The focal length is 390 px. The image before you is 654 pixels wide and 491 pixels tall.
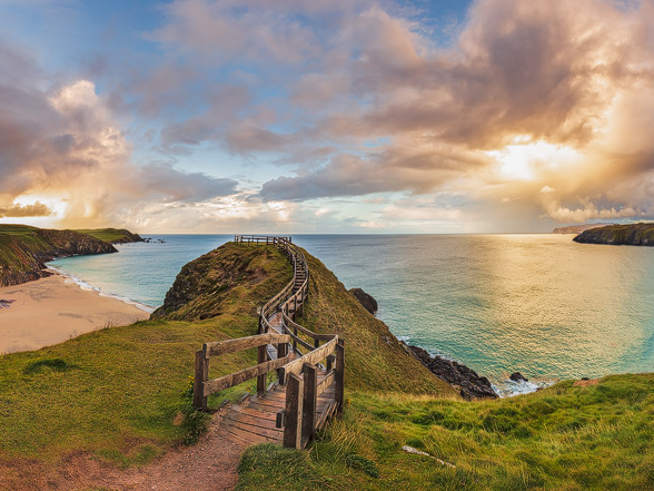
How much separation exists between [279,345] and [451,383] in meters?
19.7

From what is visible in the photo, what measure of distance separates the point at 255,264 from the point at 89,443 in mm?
30294

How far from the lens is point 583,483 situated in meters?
7.35

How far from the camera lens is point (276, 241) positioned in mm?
48735

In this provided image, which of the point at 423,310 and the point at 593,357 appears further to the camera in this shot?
the point at 423,310

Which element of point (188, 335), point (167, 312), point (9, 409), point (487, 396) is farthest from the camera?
point (167, 312)

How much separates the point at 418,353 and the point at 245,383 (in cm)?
2306

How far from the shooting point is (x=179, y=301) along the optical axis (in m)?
38.0

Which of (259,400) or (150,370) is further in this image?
(150,370)

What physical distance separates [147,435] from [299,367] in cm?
352

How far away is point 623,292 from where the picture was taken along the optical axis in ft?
185

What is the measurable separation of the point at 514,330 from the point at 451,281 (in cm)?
3660

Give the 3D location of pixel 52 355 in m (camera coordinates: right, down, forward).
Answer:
(-7.82, 3.27, 13.06)

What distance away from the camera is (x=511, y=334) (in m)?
38.1

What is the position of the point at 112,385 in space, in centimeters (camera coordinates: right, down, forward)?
(-541, 370, 1136)

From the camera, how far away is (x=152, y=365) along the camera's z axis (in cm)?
1324

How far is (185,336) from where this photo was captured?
17.4m

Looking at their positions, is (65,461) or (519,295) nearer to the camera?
(65,461)

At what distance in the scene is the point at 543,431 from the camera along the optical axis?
35.1 ft

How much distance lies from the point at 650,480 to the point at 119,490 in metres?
9.80

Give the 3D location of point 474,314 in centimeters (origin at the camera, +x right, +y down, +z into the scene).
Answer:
(1895, 882, 4706)

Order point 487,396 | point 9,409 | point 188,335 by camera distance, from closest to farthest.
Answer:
1. point 9,409
2. point 188,335
3. point 487,396

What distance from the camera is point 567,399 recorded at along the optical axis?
1320 centimetres
